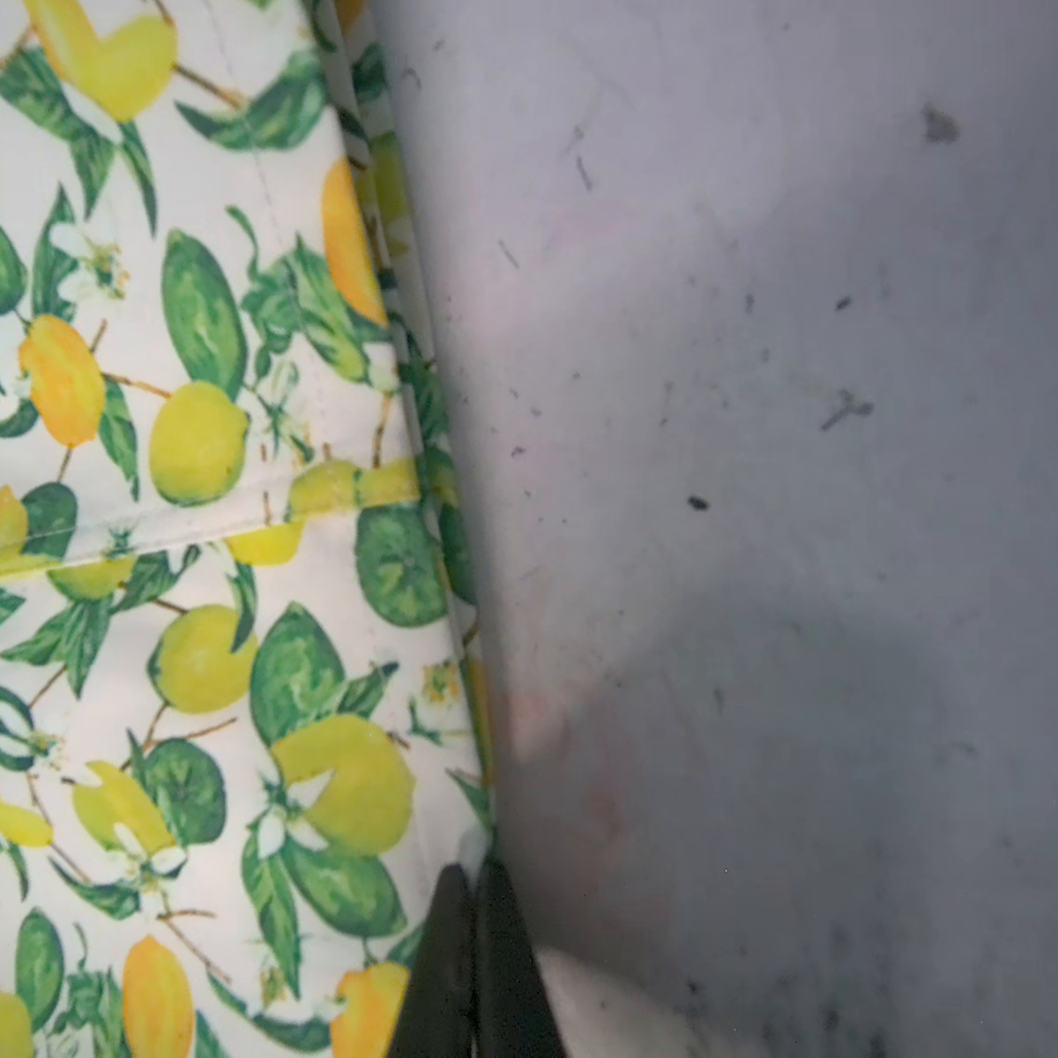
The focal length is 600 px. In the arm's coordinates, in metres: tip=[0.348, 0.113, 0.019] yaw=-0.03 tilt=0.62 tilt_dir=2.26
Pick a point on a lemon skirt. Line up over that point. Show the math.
Lemon skirt: at (43, 677)
Where the gripper would land: (472, 876)
Error right in the picture ≈ -0.097 m
Error up in the picture ≈ 0.025 m
Picture right, in the arm's axes = (cos(yaw), sin(yaw)) = (cos(-0.03), sin(-0.03)) = (1.000, -0.030)
Picture up, in the arm's axes = (-sin(yaw), cos(yaw)) = (0.030, 1.000)
Move = error right × picture right + error up × picture up = -0.097 × (1.000, -0.030) + 0.025 × (0.030, 1.000) = (-0.096, 0.028) m
New position = tip + move = (0.348, 0.113) + (-0.096, 0.028) = (0.252, 0.141) m
Distance to move = √((-0.096)² + 0.028²) = 0.100 m
Already lined up (within 0.02 m)? 0.100 ≥ 0.02, so no
